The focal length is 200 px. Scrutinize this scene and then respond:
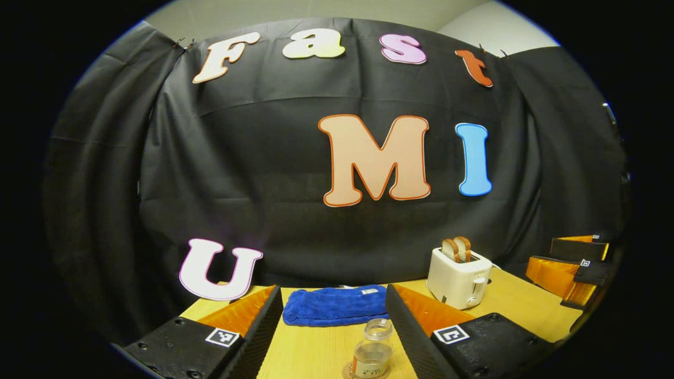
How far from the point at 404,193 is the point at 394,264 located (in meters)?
0.29

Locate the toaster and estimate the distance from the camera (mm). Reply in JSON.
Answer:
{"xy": [457, 276], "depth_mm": 404}

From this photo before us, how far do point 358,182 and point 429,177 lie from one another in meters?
0.24

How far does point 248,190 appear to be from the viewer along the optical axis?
61.3cm

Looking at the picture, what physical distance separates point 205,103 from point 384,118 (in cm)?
65.6

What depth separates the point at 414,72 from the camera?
0.60 metres

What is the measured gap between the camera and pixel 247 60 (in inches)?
22.17

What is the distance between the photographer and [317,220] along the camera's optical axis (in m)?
0.62

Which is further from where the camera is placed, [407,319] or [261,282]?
[261,282]

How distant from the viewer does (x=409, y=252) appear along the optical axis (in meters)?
0.64

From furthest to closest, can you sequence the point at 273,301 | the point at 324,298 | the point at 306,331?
the point at 324,298 → the point at 306,331 → the point at 273,301

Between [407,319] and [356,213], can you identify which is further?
[356,213]

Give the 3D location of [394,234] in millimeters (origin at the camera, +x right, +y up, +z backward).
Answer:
(192, -169, -632)

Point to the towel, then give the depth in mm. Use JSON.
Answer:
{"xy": [334, 305], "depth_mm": 466}

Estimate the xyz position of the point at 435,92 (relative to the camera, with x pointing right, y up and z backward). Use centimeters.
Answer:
(37.2, 42.4, -60.9)

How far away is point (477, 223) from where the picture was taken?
59.5cm

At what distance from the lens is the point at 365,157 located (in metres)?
0.59

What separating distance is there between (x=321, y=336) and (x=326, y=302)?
0.430 feet

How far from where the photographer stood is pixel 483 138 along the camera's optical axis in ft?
1.96
